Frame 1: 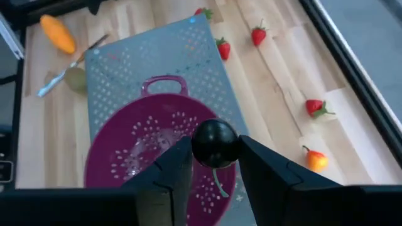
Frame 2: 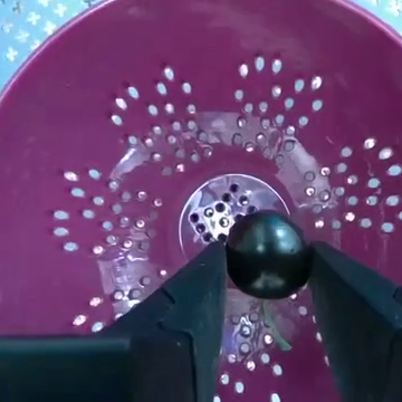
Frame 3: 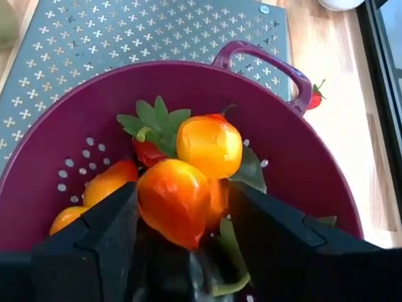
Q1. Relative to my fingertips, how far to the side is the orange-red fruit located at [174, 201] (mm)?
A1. 7 mm left.

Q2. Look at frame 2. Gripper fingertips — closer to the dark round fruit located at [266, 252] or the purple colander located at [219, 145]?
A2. The dark round fruit.

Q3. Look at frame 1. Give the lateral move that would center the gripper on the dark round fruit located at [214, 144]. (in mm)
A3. 4 mm left.

